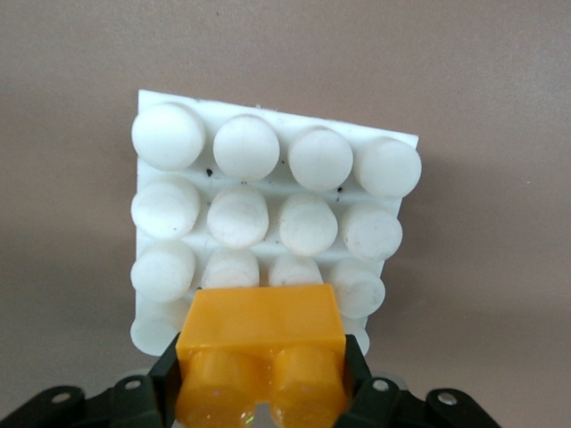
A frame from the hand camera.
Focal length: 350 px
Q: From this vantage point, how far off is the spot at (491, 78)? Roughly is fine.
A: Approx. 16 cm.
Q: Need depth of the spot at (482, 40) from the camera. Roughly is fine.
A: Approx. 16 cm.
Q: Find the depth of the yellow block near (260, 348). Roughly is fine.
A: Approx. 13 cm.
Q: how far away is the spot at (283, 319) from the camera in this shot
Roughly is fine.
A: Approx. 14 cm.
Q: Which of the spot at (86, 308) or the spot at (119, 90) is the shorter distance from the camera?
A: The spot at (119, 90).
